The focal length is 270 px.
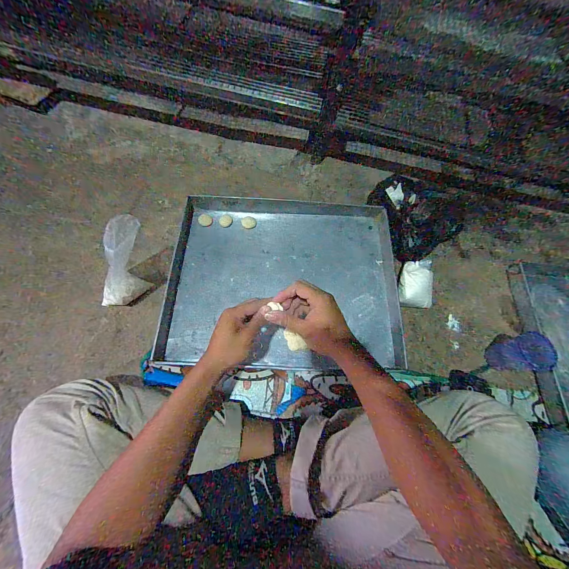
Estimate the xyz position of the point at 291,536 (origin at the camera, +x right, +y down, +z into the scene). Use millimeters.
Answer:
(10, 346, 373)

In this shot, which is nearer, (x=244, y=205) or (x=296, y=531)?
(x=296, y=531)

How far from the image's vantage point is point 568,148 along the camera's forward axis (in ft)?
1.592

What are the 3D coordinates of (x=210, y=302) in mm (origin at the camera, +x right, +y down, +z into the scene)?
(-173, 42, 636)

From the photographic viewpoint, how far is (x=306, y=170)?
82.5 cm

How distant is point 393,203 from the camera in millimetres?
721

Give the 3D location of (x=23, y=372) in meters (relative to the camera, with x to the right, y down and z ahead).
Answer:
(-0.537, 0.180, 0.559)

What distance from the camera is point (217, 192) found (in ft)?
2.535

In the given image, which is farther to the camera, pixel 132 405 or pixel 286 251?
pixel 286 251

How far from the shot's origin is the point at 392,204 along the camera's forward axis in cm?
72.2

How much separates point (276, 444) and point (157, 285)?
432 mm

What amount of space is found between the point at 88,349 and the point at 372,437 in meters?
0.583

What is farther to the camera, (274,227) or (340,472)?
(274,227)

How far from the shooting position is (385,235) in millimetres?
707

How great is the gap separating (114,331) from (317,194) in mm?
617

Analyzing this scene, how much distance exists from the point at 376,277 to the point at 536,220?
36.0 cm

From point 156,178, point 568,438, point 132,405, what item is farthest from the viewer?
point 156,178

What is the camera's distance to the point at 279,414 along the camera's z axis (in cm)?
54.7

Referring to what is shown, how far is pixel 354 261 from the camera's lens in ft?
2.291

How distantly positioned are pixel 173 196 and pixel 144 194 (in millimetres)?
77

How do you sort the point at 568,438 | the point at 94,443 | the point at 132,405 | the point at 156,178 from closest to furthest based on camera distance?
the point at 94,443 < the point at 132,405 < the point at 568,438 < the point at 156,178

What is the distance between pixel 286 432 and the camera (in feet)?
1.585

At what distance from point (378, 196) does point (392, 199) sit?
0.041 m
